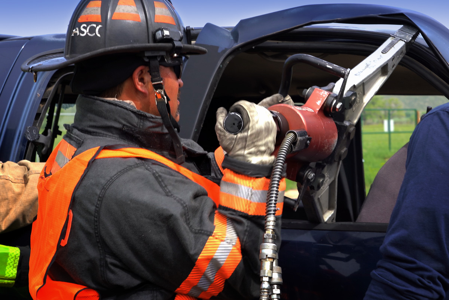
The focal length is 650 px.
**I need the width of the gray work glove at <250, 133>. I need it in metres.**
0.12 m

**So how long's the jacket collar, in metres?**
0.26 m

**i need the depth for the gray work glove at <250, 133>
I need it in metres.**
1.15 m

**Please, the length of the helmet brim, in metres?**
0.37 m

